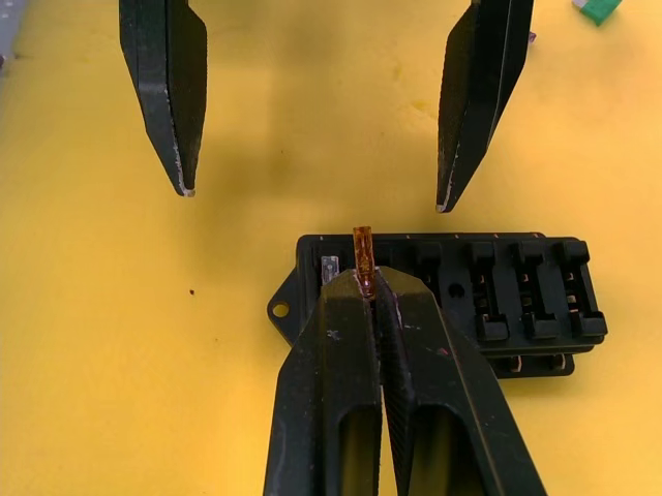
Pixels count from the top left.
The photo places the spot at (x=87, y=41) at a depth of 16.7cm.
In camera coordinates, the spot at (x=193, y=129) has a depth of 11.1cm.
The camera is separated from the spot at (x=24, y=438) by 11.7cm.
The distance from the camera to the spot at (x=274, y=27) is 17.8cm.
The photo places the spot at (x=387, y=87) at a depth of 17.4cm.
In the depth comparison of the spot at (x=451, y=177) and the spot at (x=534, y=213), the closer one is the spot at (x=451, y=177).
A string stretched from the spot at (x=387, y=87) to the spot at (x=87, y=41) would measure 12.7cm.
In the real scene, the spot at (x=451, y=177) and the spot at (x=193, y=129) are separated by 7.1cm, point to point.
